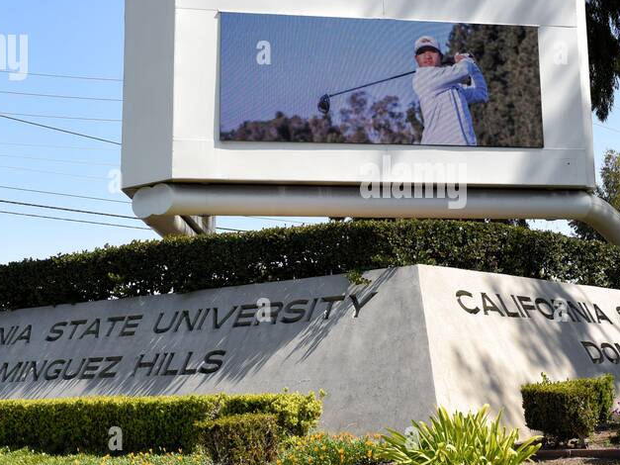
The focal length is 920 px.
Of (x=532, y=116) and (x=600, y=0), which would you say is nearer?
(x=532, y=116)

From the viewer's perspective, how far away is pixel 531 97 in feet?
66.6

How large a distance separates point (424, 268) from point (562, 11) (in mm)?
8754

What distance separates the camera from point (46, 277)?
20.7 metres

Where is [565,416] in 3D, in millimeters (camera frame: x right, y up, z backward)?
(3509, -2530, -12368)

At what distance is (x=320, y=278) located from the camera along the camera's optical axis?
651 inches

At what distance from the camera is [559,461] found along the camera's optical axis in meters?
11.4

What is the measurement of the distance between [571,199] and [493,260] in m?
4.25

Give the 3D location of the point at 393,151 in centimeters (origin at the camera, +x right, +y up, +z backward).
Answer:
(179, 173, -1967)

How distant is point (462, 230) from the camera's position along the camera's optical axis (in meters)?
16.8

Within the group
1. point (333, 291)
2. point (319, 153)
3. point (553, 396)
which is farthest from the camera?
point (319, 153)

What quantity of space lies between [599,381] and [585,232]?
19883mm

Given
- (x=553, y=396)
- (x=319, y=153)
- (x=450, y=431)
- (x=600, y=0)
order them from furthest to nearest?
(x=600, y=0), (x=319, y=153), (x=553, y=396), (x=450, y=431)

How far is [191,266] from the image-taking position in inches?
724

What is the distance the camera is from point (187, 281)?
18469 mm

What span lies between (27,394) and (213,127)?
6473 mm

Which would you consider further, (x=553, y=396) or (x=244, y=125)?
(x=244, y=125)

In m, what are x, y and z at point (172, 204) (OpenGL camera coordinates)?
(-2.85, 0.59, -19.74)

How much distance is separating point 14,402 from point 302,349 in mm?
5366

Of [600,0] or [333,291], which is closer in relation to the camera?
[333,291]

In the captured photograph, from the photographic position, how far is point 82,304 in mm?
19948

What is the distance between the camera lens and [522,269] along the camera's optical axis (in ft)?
57.6

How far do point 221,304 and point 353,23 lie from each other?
708 centimetres
